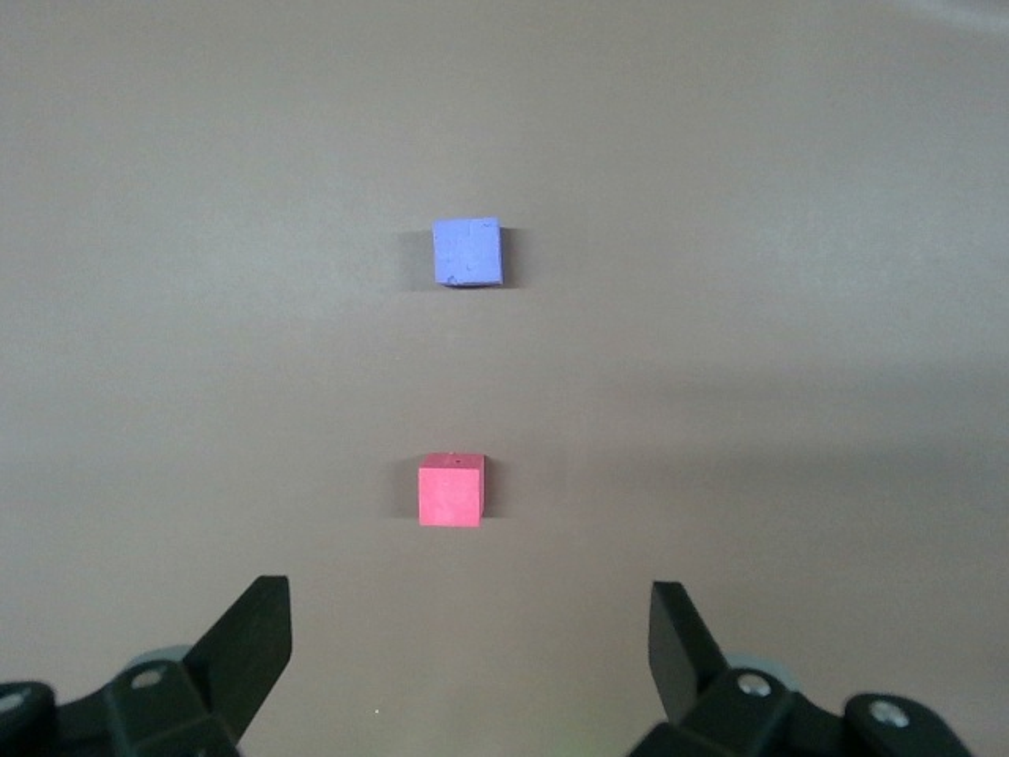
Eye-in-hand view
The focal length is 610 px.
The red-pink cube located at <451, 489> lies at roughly 59.8 cm from the camera.
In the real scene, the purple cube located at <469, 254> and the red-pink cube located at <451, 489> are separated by 22.7 cm, point to point.
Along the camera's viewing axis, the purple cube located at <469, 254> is 57.6 cm out.
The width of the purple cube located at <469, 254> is 6.4 cm.
